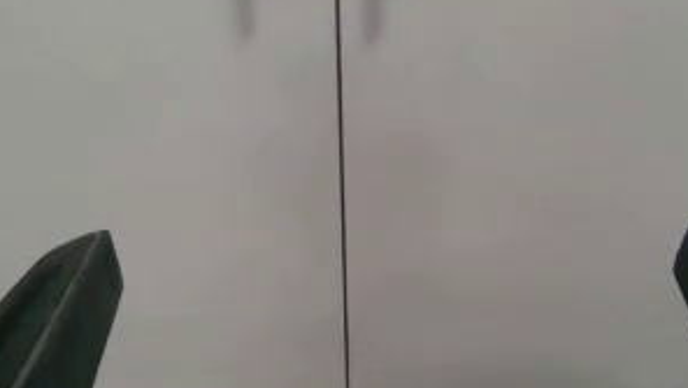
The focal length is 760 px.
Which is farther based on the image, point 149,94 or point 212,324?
point 212,324

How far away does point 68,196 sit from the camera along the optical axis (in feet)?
1.872

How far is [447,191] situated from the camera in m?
0.557

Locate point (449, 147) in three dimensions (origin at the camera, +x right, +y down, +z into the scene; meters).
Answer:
(0.073, -0.031, 0.535)

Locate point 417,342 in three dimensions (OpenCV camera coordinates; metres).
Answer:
(0.063, 0.131, 0.652)

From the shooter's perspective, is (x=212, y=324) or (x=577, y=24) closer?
(x=577, y=24)

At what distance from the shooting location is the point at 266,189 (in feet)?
1.842

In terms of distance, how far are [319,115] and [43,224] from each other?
241mm

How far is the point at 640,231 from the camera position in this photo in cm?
57.0

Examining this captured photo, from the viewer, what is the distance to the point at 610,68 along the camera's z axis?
19.48 inches

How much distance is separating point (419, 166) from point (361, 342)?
7.49 inches

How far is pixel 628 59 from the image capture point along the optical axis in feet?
1.612

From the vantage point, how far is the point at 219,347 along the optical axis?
664 millimetres

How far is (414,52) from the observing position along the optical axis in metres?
0.495

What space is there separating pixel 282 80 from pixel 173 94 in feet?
0.248

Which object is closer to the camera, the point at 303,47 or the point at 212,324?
the point at 303,47

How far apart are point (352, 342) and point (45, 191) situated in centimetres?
28.1

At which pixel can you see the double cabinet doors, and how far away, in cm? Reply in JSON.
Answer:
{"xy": [342, 115], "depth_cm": 52.3}
